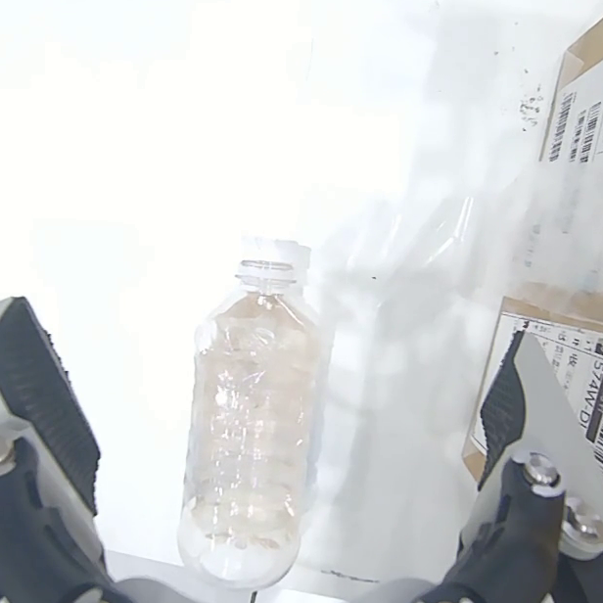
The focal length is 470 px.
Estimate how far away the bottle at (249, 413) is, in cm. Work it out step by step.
Physical size ≈ 6.9 cm
Endpoints: (192, 408), (312, 419)
Size in the image = √((312 - 192)² + (419 - 408)²) = 121 px
Distance from the camera = focal length × physical size / size in the image = 470 × 6.9 / 121 = 26.8 cm
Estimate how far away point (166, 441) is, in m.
0.29
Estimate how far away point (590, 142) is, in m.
0.20
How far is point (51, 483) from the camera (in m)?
0.09
